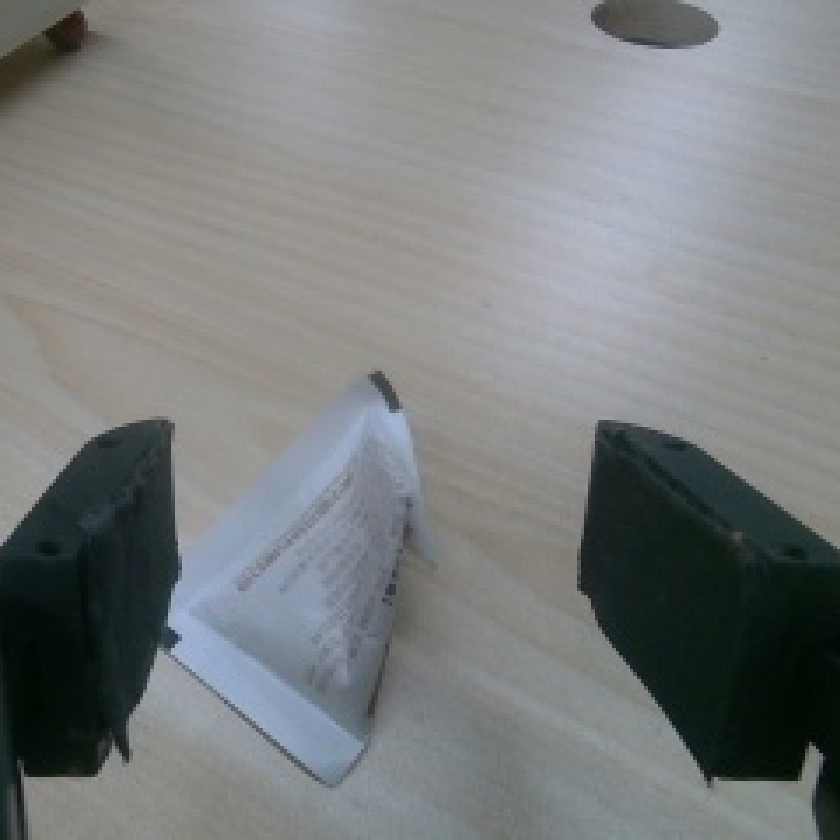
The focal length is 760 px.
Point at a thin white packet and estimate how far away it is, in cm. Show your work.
Pixel: (281, 600)
Endpoints: (231, 705), (418, 487)
Apparent size = √((418 − 231)² + (705 − 487)²) = 287 px
True size ≈ 5.6 cm
Distance from the camera = focal length × true size ÷ apparent size = 760 × 5.6 ÷ 287 = 14.8 cm
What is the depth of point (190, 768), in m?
0.13
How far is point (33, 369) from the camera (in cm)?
18.9
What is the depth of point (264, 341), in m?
0.20
